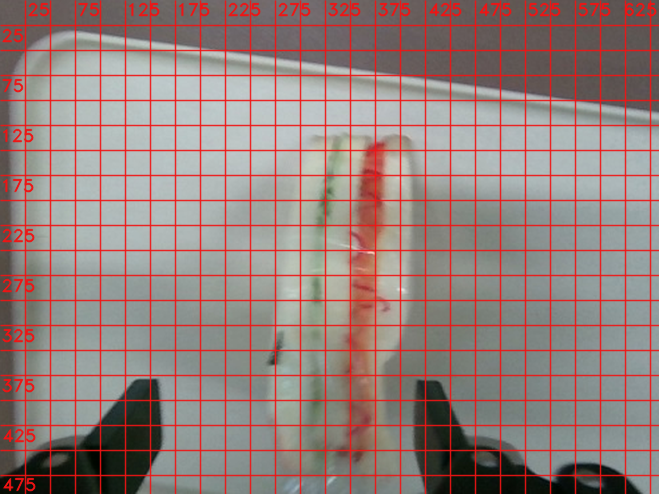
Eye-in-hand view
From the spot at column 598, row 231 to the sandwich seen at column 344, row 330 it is 14cm.
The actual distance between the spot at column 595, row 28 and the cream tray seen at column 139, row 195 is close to 23cm.
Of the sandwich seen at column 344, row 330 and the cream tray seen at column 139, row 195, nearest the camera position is the sandwich.
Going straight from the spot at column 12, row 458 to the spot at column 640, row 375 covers 36cm.
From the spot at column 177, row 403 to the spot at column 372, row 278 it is 16cm.
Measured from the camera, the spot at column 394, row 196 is 21cm away.
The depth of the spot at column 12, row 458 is 31cm.
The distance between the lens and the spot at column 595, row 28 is 23cm.
